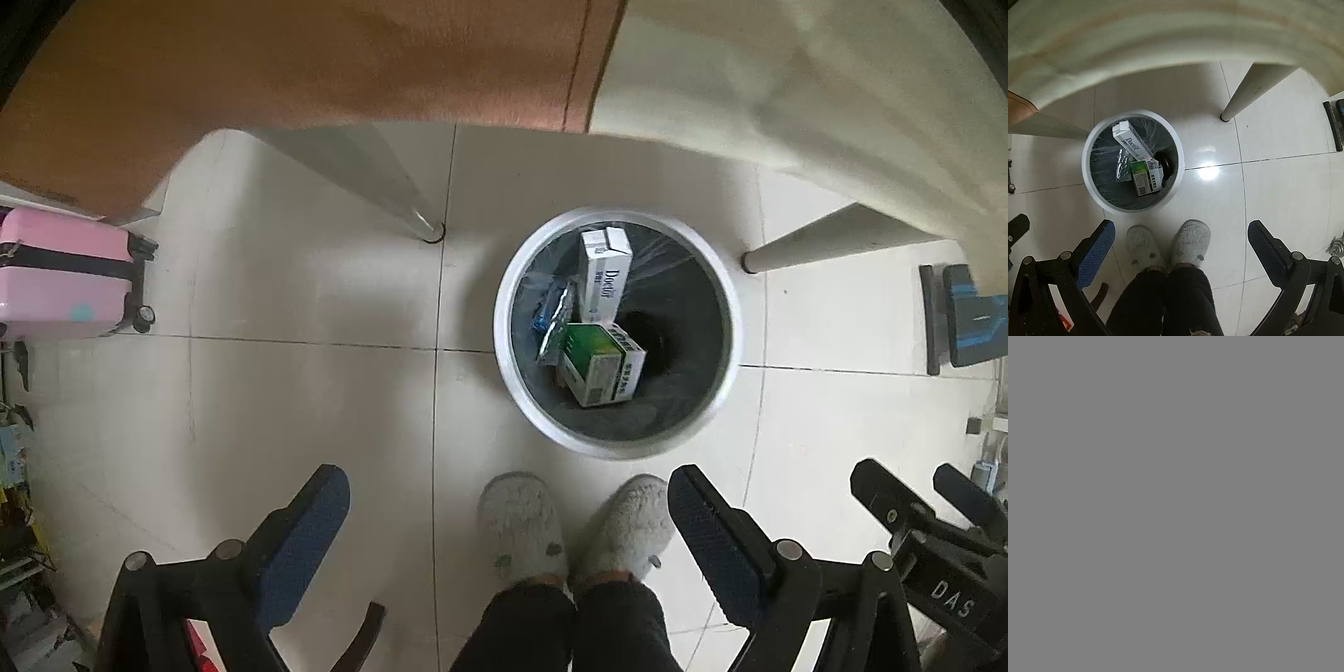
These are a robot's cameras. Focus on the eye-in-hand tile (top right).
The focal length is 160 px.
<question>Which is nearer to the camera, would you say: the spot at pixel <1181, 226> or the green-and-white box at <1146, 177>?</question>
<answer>the green-and-white box at <1146, 177></answer>
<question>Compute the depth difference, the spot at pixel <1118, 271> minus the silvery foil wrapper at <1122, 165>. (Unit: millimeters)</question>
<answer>141 mm</answer>
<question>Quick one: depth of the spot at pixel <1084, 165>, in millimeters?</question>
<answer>350 mm</answer>
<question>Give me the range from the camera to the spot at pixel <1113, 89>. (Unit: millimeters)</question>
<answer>601 mm</answer>
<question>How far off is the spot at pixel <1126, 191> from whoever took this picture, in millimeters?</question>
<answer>458 mm</answer>
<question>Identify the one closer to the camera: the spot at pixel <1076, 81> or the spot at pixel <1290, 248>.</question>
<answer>the spot at pixel <1076, 81></answer>
